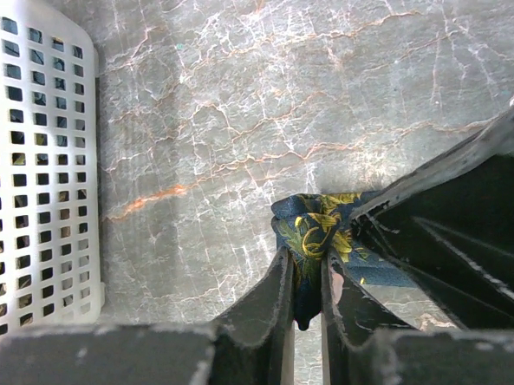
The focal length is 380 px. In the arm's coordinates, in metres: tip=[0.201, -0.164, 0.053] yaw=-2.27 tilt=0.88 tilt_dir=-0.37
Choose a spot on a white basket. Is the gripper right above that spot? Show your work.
White basket: pixel (25, 61)
Where the gripper would land: (341, 240)
Offset right in the image ~ -0.144 m
Offset up in the image ~ 0.091 m
Image right, in the arm's axes = (cos(yaw), sin(yaw)) = (cos(-2.27), sin(-2.27)) = (-0.644, -0.765)
Image up, in the arm's axes = (-sin(yaw), cos(yaw)) = (0.765, -0.644)
Move = offset right * image right + offset up * image up = -0.144 * (-0.644, -0.765) + 0.091 * (0.765, -0.644) = (0.162, 0.052) m
Goal = tip + move = (0.201, -0.164) + (0.162, 0.052) = (0.363, -0.112) m
Distance to move = sqrt(0.162**2 + 0.052**2) = 0.170 m
Lined up (within 0.02 m)? 0.170 >= 0.02, so no
